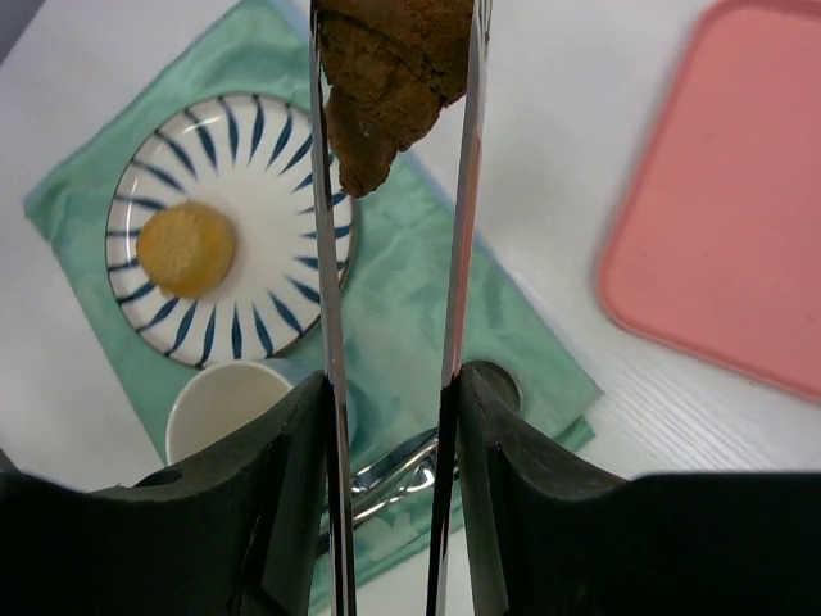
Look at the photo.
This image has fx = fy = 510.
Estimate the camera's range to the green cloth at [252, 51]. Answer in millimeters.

372 millimeters.

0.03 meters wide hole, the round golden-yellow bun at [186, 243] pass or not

No.

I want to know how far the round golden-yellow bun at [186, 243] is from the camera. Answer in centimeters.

33.6 centimeters.

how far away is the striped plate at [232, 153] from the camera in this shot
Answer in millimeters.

377 millimeters.

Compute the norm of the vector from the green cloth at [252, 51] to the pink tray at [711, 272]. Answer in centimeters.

34.9 centimeters.

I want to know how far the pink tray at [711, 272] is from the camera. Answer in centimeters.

29.9 centimeters.

